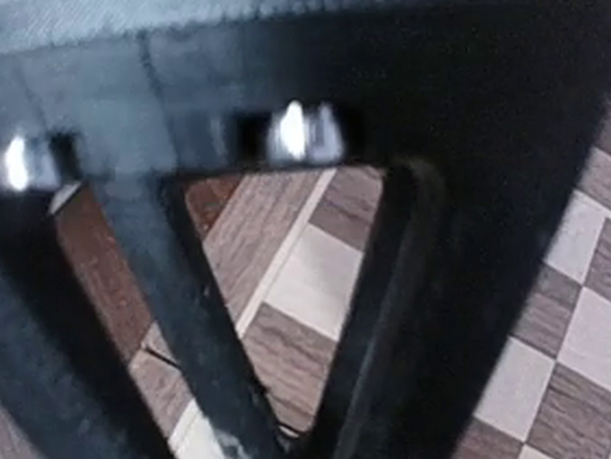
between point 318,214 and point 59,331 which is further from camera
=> point 318,214
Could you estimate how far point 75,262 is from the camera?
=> 9.4 inches
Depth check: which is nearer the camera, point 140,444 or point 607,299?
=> point 140,444
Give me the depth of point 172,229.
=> 4.6 inches
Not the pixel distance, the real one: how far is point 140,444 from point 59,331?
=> 0.5 inches
